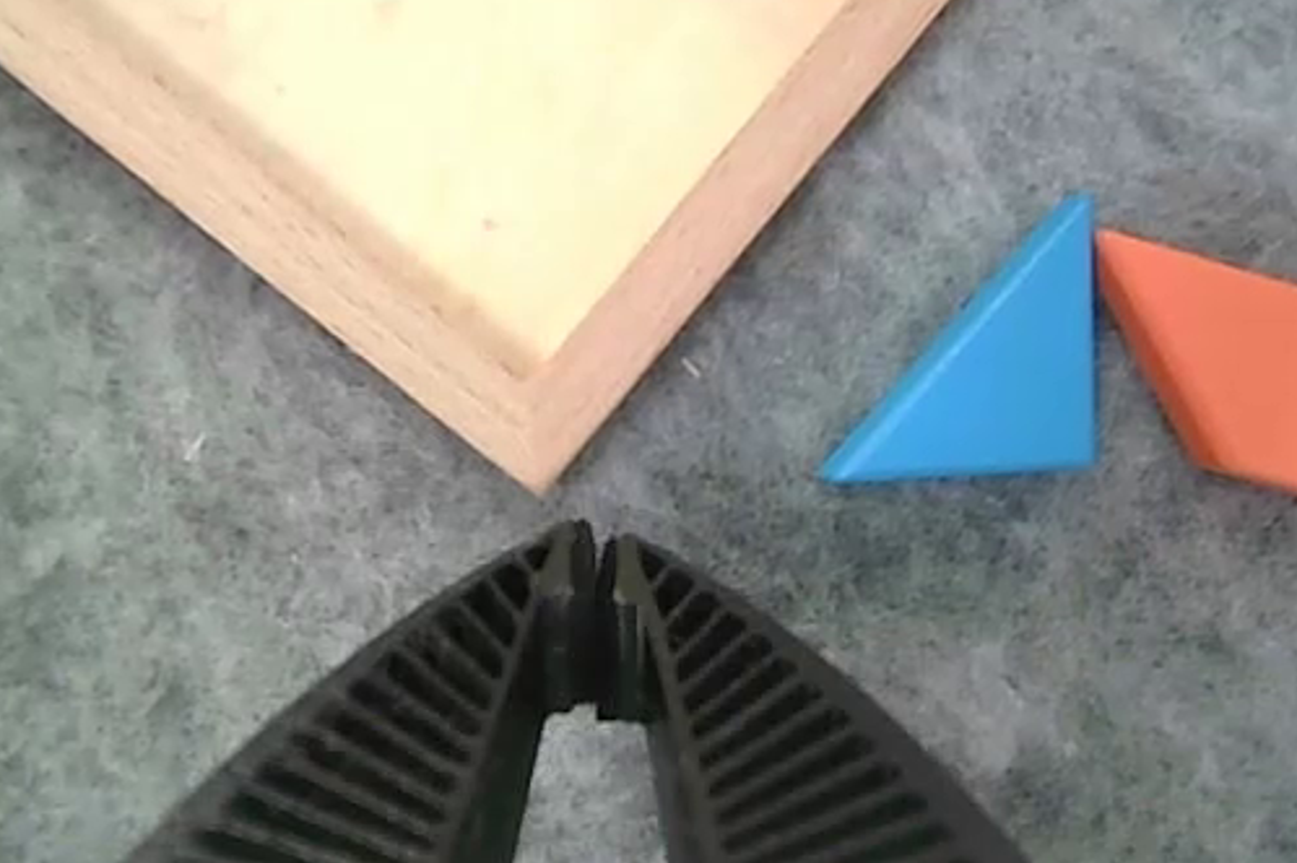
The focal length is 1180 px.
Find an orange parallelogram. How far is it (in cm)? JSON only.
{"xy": [1295, 391], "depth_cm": 15.2}
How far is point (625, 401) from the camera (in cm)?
15.2
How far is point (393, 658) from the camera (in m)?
0.104
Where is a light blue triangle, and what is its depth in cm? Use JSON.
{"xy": [996, 391], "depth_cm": 14.9}
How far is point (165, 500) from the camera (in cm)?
14.6
